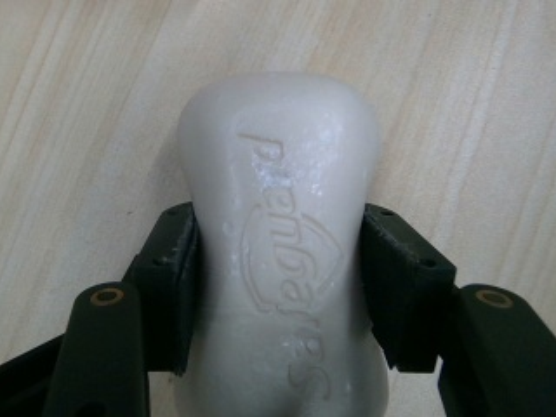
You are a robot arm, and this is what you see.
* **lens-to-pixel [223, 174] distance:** 7.6 centimeters
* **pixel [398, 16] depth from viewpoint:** 12.7 centimeters
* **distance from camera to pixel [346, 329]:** 7.5 centimeters
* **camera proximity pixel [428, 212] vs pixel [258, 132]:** pixel [258, 132]
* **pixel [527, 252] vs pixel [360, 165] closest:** pixel [360, 165]
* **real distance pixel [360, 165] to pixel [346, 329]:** 3.4 centimeters
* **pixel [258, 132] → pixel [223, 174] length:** 1.1 centimeters
